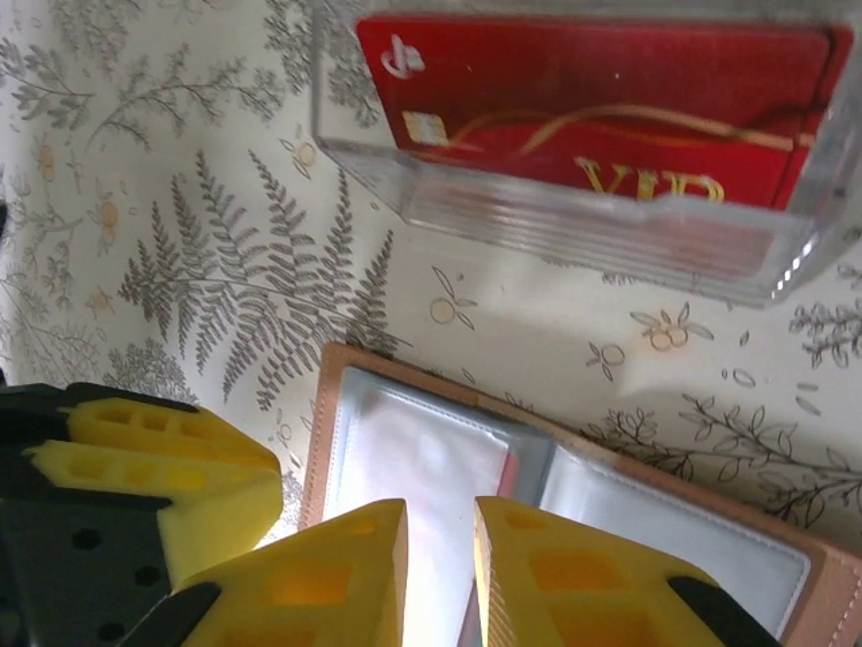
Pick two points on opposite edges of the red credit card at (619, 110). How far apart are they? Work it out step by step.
Actual size ≈ 8.6 cm
Edge pixels: (382, 101), (820, 118)
Apparent size = √((820 − 382)² + (118 − 101)²) = 438 px
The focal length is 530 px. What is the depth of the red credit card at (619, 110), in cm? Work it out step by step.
Distance from the camera = focal length × actual size ÷ apparent size = 530 × 8.6 ÷ 438 = 10.4 cm
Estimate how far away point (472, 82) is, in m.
0.108
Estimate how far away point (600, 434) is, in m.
0.145
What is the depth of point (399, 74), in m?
0.115
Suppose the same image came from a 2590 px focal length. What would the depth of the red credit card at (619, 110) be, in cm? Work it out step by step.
Distance from the camera = focal length × actual size ÷ apparent size = 2590 × 8.6 ÷ 438 = 50.9 cm
